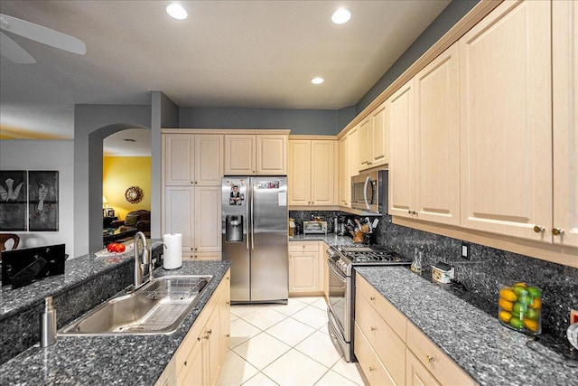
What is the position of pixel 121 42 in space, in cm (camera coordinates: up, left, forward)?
(136, 152, 237)

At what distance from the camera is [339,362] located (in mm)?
2332

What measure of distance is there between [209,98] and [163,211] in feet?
5.51

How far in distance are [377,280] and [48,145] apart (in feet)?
21.9

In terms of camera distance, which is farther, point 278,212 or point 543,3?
point 278,212

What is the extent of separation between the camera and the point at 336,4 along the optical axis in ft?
6.18

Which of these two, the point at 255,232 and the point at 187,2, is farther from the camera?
the point at 255,232

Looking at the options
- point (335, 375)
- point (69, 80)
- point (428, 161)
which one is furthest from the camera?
point (69, 80)

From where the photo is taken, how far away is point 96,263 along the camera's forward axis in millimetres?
1734

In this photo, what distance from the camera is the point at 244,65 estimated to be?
9.14 ft

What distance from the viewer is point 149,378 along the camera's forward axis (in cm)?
91

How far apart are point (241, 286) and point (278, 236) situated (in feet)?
2.71

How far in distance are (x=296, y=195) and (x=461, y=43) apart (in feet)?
9.29

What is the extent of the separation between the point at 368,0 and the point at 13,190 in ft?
23.0

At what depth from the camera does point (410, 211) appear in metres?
1.90

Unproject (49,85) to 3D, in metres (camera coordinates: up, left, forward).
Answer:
(1.38, 3.08, 3.37)

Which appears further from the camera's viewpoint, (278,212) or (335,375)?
(278,212)

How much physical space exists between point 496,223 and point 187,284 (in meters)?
1.98

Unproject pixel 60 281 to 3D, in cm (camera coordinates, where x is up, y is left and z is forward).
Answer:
(-46, 118, 136)

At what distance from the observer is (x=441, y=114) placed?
1.56 meters

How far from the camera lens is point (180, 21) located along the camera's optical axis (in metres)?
2.07

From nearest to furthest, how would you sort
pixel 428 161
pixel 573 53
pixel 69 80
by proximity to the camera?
pixel 573 53 → pixel 428 161 → pixel 69 80

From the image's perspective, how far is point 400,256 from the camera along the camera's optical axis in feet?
8.45
